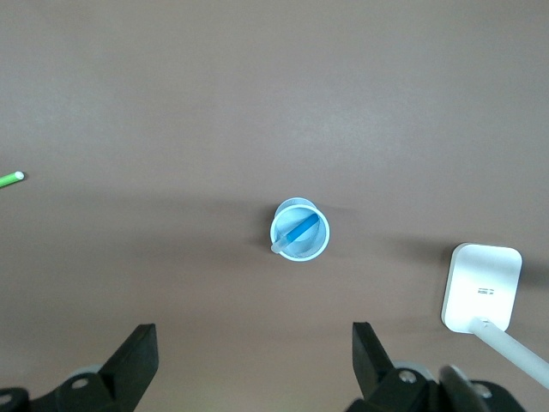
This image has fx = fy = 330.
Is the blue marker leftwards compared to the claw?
no

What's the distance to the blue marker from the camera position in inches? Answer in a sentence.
Seen from the camera, the blue marker lies at a depth of 22 inches.

